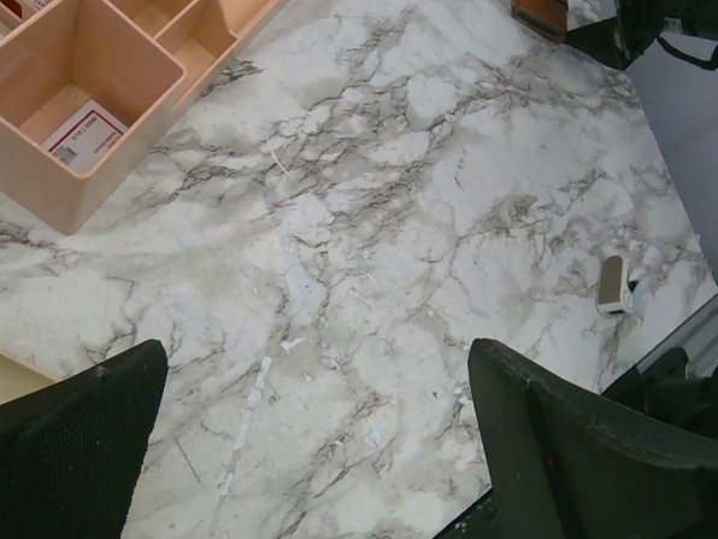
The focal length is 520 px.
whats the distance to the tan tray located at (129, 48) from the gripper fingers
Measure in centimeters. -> About 21.4 centimeters
